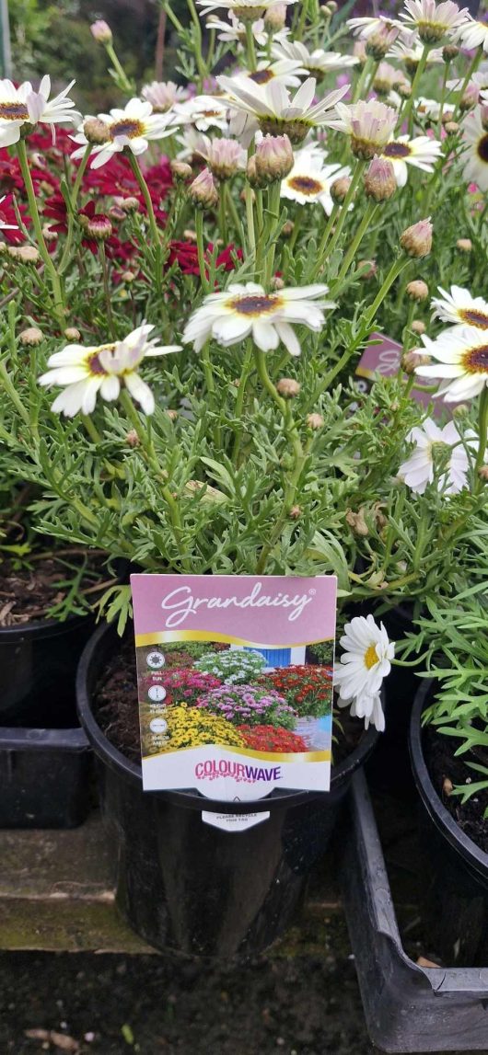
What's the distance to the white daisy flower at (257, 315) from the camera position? 0.616 m
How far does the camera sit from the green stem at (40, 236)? 0.756 m
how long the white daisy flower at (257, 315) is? 0.068 m
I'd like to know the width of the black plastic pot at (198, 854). 0.187 m
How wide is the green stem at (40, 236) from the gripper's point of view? 0.004 m
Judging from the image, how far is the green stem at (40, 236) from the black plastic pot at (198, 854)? 0.373 m
